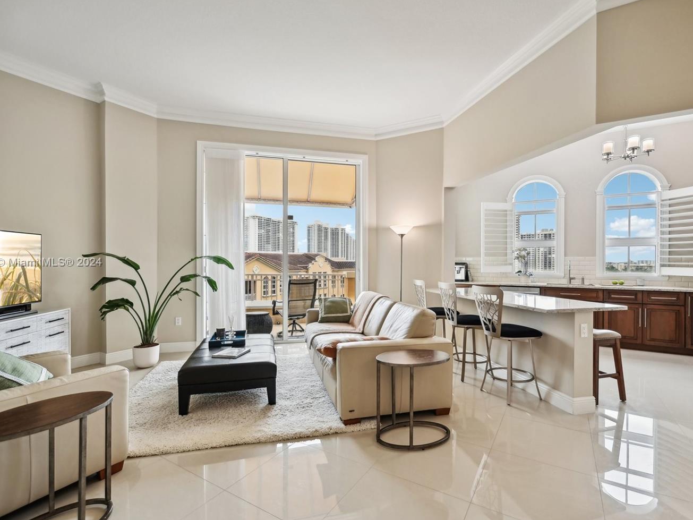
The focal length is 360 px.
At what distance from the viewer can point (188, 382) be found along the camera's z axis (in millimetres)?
2921

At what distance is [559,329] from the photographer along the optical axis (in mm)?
3080

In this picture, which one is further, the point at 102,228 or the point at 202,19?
the point at 102,228

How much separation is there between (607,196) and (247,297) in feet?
19.4

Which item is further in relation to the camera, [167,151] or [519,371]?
[167,151]

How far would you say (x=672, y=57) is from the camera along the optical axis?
8.58 feet

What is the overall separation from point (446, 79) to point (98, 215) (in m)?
4.52

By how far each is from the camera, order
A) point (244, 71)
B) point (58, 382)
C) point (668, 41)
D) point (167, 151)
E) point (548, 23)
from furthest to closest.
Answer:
point (167, 151) → point (244, 71) → point (548, 23) → point (668, 41) → point (58, 382)

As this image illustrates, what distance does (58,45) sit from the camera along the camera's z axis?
12.0ft

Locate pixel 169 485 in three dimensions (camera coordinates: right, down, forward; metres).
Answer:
(-1.00, 1.28, 2.07)

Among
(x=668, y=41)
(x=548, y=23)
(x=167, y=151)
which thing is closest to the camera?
(x=668, y=41)

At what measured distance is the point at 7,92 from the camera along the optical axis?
3.92 meters

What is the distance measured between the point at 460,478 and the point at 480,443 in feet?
1.60

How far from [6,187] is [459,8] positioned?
4.77m

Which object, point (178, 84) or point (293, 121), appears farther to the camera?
point (293, 121)

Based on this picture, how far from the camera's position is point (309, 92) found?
4512 mm

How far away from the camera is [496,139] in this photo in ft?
13.5

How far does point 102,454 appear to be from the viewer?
205 cm

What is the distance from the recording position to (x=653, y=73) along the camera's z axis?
2672 mm

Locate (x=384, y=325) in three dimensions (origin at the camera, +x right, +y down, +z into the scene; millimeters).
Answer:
(389, 663, 3597)

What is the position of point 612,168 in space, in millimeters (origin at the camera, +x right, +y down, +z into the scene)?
(4231, -1449, 5618)

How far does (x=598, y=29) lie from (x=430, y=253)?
3.16m

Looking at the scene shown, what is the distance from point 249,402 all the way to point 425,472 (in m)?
1.73
